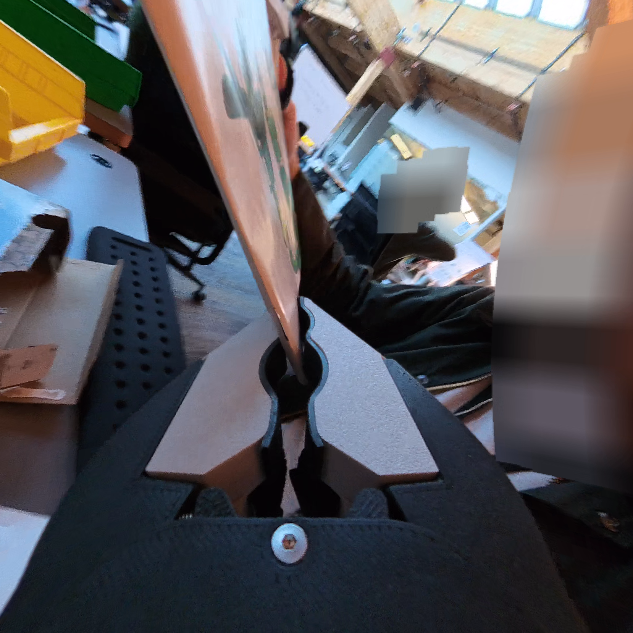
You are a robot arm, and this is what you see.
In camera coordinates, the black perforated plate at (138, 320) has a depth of 33 centimeters.
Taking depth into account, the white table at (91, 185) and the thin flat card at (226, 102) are 56 centimeters apart.
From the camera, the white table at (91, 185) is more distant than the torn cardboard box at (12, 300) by 22 centimeters.
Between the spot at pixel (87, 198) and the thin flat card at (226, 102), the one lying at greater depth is the spot at pixel (87, 198).
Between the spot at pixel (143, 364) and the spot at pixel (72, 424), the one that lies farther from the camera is the spot at pixel (143, 364).
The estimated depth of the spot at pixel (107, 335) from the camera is 29 centimeters.
